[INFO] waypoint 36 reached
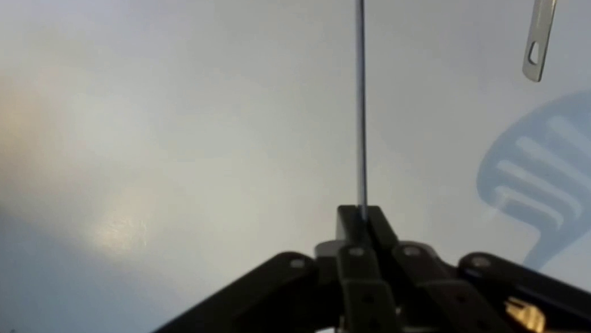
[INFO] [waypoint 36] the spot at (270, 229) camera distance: 18.3 inches
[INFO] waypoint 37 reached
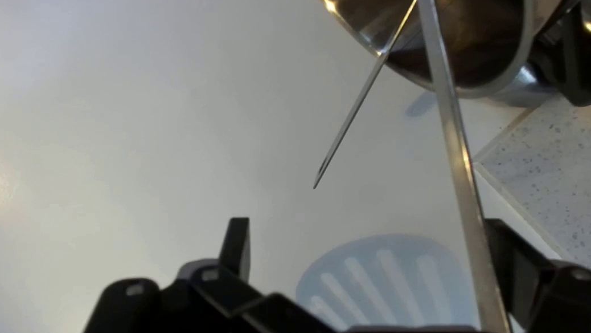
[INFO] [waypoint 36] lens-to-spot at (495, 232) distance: 16.3 inches
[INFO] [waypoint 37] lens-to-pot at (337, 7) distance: 10.7 inches
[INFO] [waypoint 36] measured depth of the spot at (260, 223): 18.4 inches
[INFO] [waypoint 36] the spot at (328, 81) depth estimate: 17.8 inches
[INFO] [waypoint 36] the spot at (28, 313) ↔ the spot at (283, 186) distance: 15.1 inches
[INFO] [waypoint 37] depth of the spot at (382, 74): 16.7 inches
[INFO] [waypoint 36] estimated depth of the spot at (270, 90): 18.3 inches
